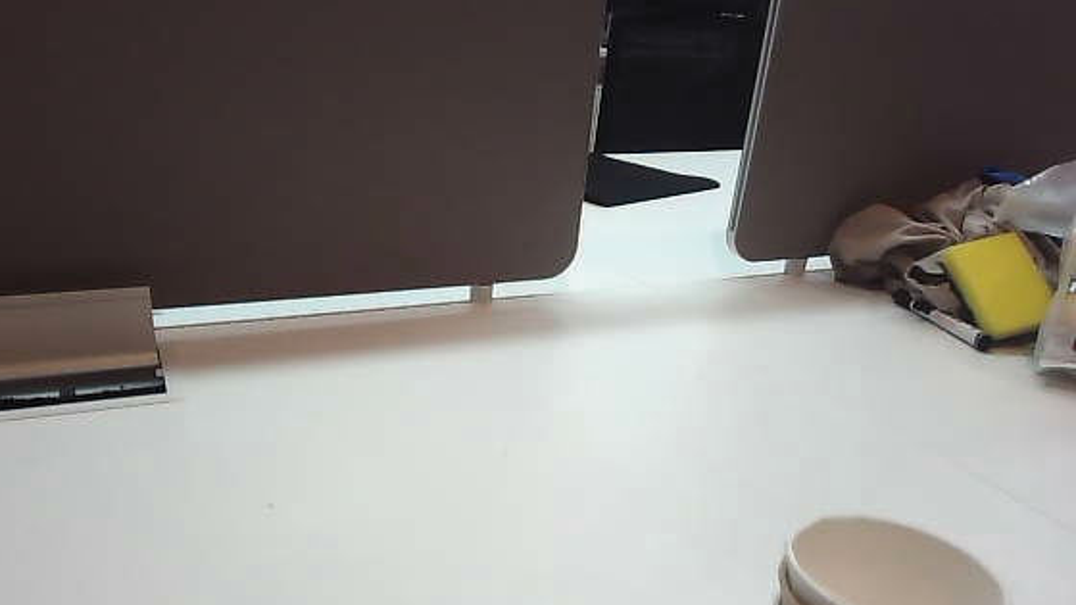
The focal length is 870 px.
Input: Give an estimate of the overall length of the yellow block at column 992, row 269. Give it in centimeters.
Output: 10.1
